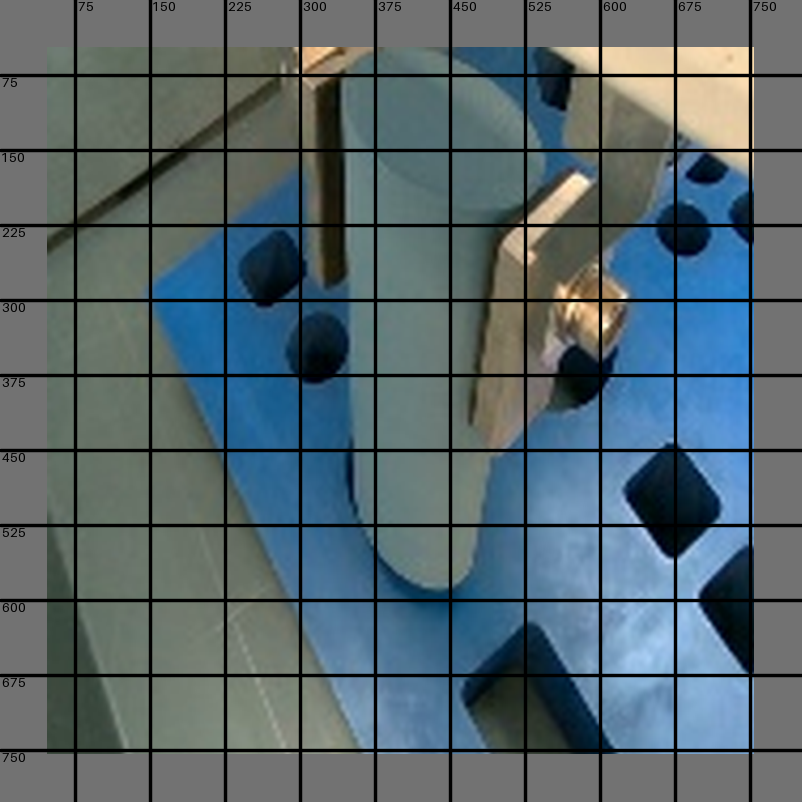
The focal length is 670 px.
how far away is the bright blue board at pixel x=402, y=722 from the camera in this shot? 7.5 inches
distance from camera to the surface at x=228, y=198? 13.1 inches
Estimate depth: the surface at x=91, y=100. 12.7 inches
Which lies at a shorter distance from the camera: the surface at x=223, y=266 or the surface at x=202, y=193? The surface at x=223, y=266
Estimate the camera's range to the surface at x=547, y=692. 8.8 inches
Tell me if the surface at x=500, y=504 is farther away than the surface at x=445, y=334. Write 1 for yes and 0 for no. 1
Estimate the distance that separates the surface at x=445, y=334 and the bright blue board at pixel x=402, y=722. 4.0 inches
